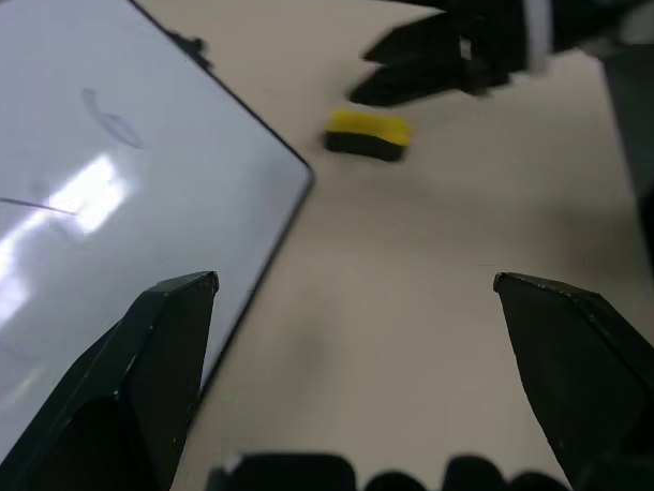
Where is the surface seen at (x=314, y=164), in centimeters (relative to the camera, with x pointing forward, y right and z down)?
(33.4, -1.0, -6.4)

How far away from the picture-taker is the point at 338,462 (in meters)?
0.057

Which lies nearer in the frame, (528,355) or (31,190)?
(528,355)

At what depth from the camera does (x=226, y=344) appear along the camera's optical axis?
229mm

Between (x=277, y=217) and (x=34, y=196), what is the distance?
0.449 ft

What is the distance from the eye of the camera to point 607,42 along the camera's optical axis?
0.747ft

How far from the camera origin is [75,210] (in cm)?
19.8

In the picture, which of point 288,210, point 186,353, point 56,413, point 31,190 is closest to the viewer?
point 56,413

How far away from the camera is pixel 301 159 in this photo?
0.323 metres

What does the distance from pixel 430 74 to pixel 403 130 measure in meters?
0.083

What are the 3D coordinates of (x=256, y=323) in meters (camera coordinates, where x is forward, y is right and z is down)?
(0.242, -0.040, 0.045)

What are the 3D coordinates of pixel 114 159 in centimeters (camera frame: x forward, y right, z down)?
(22.0, -11.1, -4.5)

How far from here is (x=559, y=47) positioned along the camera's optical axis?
0.734 feet

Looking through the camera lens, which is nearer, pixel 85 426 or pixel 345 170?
pixel 85 426

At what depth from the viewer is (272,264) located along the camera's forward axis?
0.271 meters

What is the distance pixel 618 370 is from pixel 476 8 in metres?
0.211

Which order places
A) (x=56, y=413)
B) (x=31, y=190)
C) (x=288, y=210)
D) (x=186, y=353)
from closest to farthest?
(x=56, y=413) → (x=186, y=353) → (x=31, y=190) → (x=288, y=210)

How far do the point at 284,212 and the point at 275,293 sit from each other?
6.1 cm

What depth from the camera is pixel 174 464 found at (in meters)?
0.072

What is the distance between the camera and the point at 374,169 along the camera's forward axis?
0.331m

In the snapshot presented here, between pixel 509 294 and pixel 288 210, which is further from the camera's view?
pixel 288 210
